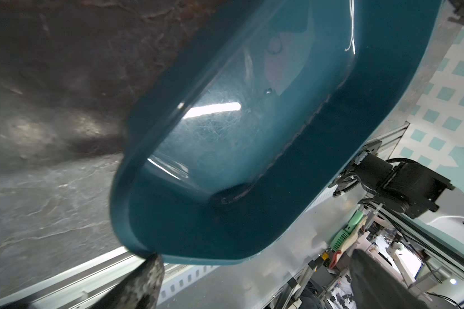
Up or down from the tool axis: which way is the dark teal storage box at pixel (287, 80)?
Up.
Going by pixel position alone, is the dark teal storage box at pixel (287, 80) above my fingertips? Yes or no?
Yes.
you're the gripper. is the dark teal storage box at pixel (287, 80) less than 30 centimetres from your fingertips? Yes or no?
Yes.
